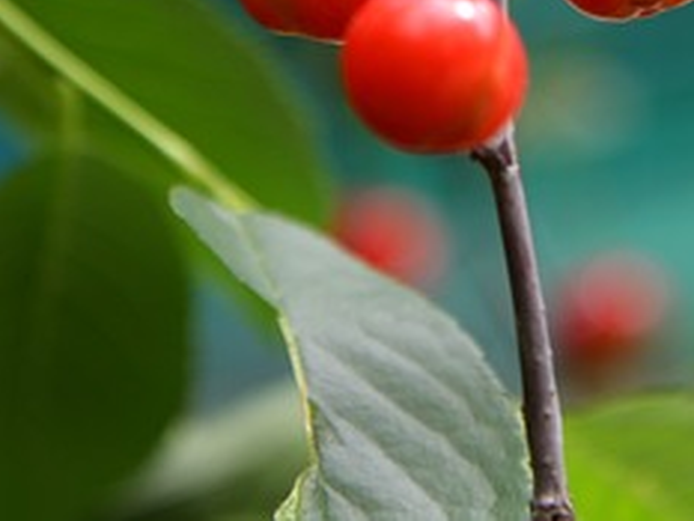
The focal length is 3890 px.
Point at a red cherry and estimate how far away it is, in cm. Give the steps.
Pixel: (433, 66)
Endpoints: (344, 49), (522, 90)
Span in the image = sqrt((522 - 344)**2 + (90 - 49)**2) = 183 px
True span ~ 1.8 cm
Depth = focal length * true span / span in the image = 3890 * 1.8 / 183 = 38.3 cm
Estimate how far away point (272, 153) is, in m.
0.53
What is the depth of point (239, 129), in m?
0.53
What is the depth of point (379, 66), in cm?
38.6
